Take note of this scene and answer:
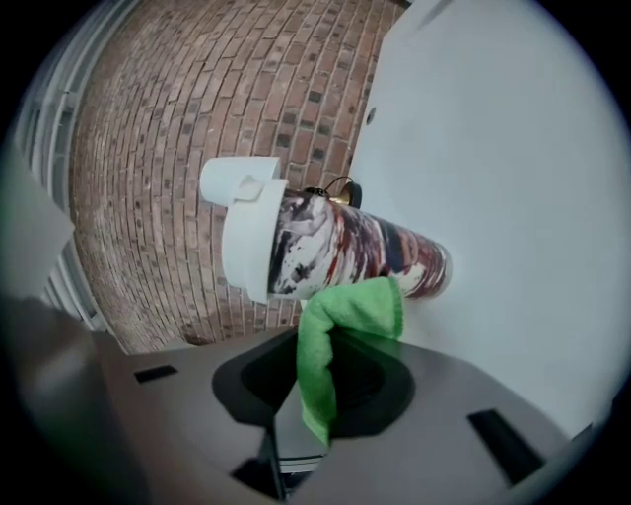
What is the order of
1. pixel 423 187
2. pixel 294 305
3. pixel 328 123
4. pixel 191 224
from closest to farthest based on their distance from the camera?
pixel 423 187, pixel 328 123, pixel 191 224, pixel 294 305

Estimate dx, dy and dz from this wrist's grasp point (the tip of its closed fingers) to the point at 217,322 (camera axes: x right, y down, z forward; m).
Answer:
(-0.501, 0.301, 0.524)

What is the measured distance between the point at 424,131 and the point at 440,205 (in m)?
0.130

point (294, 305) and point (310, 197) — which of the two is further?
point (294, 305)

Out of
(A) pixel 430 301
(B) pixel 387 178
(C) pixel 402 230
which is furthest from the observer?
(B) pixel 387 178

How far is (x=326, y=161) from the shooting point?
44.4 cm

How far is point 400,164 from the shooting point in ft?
0.694

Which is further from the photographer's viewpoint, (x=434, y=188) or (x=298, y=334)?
(x=434, y=188)

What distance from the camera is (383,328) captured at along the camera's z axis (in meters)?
0.080

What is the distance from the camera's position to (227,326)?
65.1cm

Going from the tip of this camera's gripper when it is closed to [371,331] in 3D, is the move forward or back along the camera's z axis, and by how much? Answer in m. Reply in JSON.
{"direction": "back", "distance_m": 0.022}

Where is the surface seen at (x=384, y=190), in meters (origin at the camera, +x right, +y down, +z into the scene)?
(0.127, -0.117, 0.255)

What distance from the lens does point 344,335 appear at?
0.277 ft

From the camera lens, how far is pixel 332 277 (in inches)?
3.31

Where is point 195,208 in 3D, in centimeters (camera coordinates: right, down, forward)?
(-43.3, -15.7, 43.0)

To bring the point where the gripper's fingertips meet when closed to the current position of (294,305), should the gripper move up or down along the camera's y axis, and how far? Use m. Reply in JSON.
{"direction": "down", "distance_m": 0.187}

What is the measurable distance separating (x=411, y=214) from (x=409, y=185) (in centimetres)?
4.8

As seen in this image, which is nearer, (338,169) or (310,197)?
(310,197)

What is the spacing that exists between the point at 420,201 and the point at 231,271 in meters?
0.224

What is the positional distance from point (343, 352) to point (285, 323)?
0.691 m

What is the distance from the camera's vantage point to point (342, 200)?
36.6 cm

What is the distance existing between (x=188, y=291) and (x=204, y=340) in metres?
0.376

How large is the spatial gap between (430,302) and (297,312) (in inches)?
24.32

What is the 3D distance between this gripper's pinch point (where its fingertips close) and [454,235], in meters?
0.165

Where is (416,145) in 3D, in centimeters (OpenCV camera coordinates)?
(15.5, -16.7, 17.4)

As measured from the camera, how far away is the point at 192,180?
392 millimetres

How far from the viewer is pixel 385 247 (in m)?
0.090
